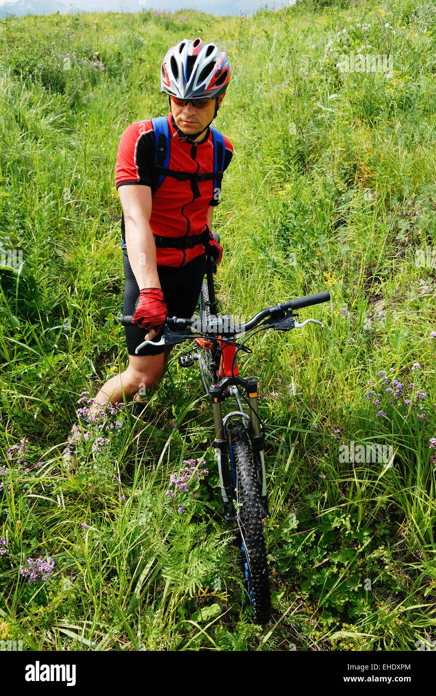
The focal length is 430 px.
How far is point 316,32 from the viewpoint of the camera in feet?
23.2

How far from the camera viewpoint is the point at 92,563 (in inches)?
99.4

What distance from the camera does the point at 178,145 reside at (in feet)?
8.42

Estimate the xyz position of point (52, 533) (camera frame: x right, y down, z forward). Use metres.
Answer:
(-1.05, 1.18, 2.74)

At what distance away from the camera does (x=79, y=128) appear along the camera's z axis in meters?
6.23

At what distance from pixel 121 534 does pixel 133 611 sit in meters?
0.40

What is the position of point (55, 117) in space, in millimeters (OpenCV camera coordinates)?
(-2273, -3228, 6055)

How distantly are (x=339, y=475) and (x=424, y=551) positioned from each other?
65 cm

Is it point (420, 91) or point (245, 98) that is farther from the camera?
point (245, 98)

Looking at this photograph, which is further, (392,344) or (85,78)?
(85,78)

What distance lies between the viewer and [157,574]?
8.19 ft

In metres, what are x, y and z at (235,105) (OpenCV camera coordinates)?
(0.27, -3.79, 6.75)

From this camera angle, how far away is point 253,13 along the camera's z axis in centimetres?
1029

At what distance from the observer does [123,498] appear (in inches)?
109

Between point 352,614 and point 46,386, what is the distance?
2656 mm

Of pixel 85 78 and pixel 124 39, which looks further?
pixel 124 39

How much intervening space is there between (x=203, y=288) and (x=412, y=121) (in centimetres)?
305

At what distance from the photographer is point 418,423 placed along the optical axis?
2.85 meters

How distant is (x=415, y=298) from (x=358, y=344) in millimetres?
621

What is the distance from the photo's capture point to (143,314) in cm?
211

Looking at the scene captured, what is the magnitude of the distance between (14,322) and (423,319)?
10.7 feet
